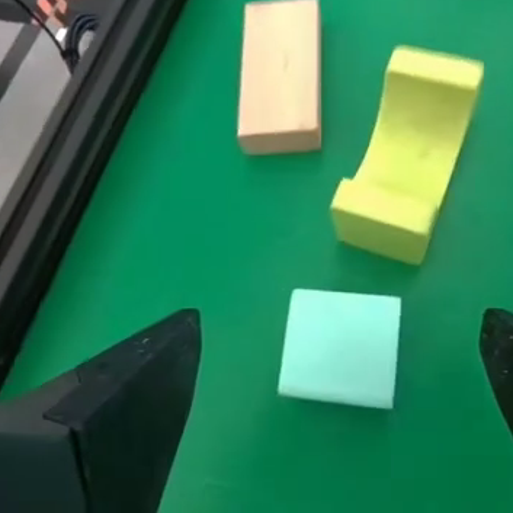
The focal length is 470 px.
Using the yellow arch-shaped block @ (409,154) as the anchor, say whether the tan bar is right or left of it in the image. Left
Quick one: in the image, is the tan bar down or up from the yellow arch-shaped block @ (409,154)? Up
